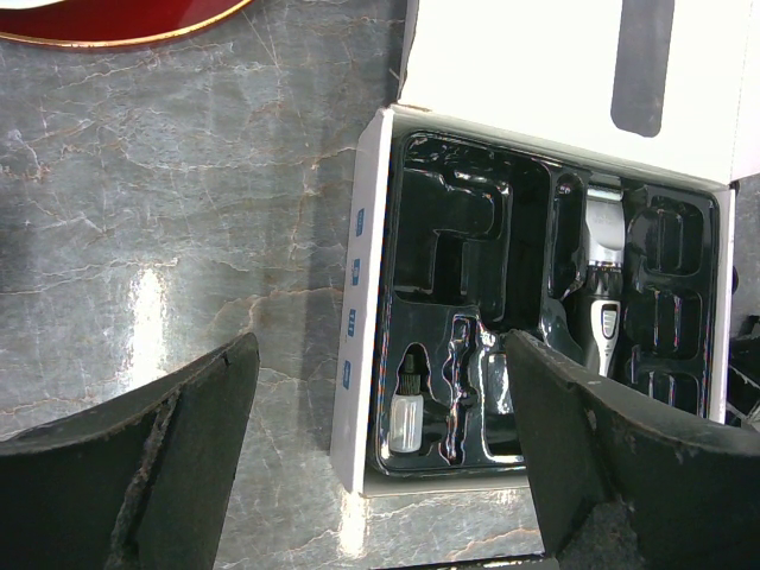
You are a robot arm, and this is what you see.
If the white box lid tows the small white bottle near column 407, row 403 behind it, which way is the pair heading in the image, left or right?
Right
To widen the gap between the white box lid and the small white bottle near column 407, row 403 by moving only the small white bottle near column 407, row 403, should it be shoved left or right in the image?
Left
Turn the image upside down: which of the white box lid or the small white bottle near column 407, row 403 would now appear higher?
The small white bottle
